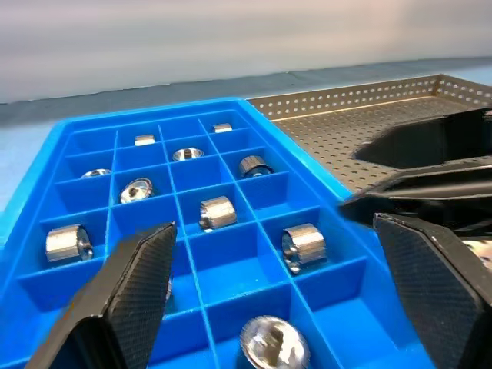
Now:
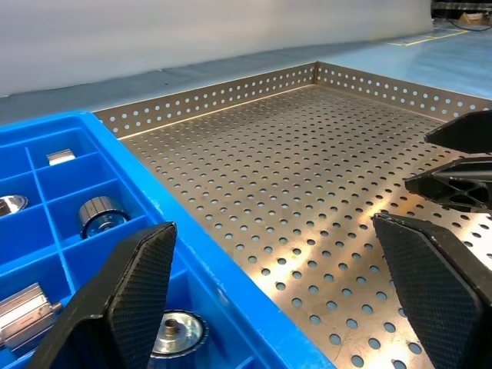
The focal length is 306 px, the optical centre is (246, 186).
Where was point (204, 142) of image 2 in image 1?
[323, 134]
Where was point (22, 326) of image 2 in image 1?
[219, 216]
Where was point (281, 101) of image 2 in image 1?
[396, 109]
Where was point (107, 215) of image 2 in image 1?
[259, 168]
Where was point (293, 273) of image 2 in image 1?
hidden
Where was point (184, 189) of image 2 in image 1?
hidden
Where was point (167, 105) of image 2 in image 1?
[296, 101]
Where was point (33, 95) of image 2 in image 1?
[187, 85]
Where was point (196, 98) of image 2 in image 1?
[320, 97]
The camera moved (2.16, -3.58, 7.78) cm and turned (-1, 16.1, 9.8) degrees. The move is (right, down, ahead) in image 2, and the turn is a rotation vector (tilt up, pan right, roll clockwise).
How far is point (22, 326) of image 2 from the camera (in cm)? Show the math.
Match in image 1: (219, 216)
Lens distortion: small
With the camera's turn undone = (219, 216) rotated by (1, -16.1, -9.8) degrees = (134, 224)
Disparity in x = 134 - 22 = 112 px
Pixels from centre = 134 - 246 = -112 px
Depth = (focal length × move right - pixels from centre × move ahead) / disparity = (306 × 2.16 - (-112) × 7.78) / 112 = (660.96 - (-871.36)) / 112 = 1532.32 / 112 = 13.7 cm
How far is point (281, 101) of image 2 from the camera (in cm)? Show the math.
Match in image 1: (396, 109)
Lens distortion: small
With the camera's turn undone = (396, 109) rotated by (1, -16.1, -9.8) degrees = (287, 94)
Disparity in y = 94 - 101 = -7 px, too small to triangulate
Depth ≈ 46.4 cm
